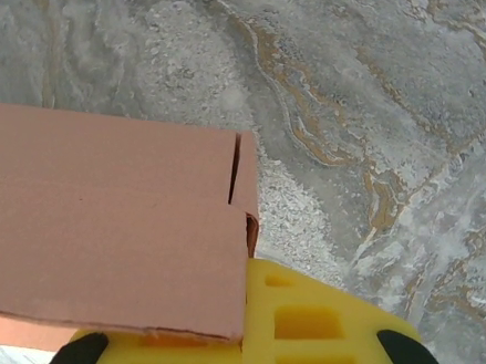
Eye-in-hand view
the paper box near (x=37, y=225) side relative to gripper (left/right):
left
Up/down to aim the jaws at the paper box near (x=37, y=225) (camera frame):
up
